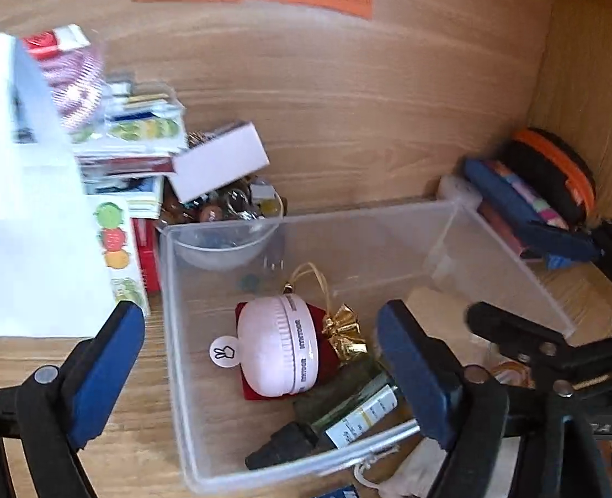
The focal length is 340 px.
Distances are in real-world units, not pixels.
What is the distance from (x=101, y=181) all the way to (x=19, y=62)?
0.109 m

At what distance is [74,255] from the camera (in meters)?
0.170

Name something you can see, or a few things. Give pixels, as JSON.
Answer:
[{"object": "clear bin", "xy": [174, 355]}]

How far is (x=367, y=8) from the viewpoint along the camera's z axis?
0.827 feet

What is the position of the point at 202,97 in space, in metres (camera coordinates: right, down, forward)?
(-0.086, -0.128, 0.258)

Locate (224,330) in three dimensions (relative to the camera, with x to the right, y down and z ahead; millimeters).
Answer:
(-59, 62, 243)

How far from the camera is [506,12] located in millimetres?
293

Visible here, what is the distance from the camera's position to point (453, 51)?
0.311 metres

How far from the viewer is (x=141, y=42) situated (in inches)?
8.09

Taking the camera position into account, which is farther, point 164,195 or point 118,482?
point 164,195

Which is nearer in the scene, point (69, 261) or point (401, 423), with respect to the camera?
point (69, 261)

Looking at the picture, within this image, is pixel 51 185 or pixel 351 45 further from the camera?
pixel 351 45

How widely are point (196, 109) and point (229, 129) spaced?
54 millimetres

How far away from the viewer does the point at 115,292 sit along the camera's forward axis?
0.206 meters

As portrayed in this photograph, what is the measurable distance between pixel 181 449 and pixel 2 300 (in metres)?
0.176

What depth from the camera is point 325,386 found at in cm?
18.2

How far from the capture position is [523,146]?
378 mm
